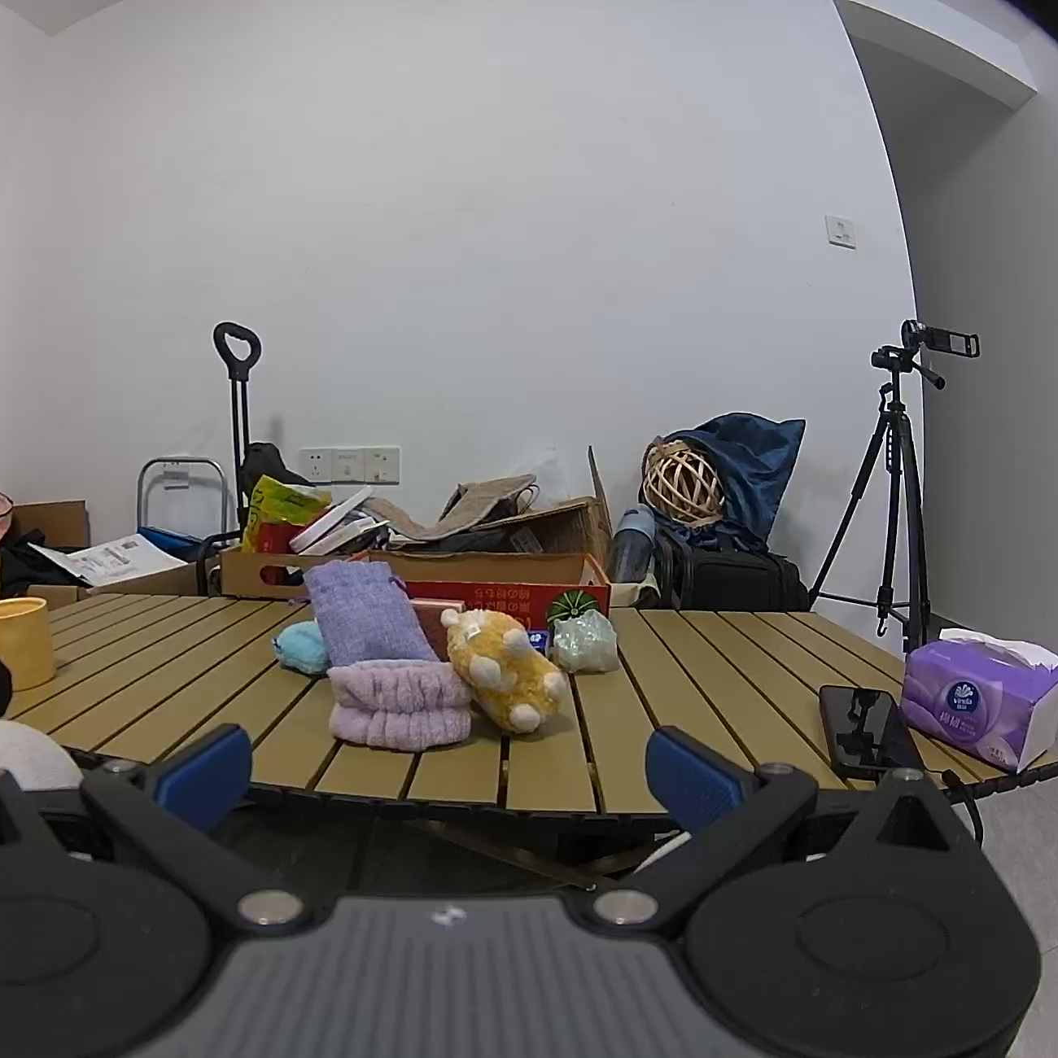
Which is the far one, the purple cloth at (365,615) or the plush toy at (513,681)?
the purple cloth
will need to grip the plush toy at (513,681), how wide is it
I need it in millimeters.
~51mm
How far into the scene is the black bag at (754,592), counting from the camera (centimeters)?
~98.9cm
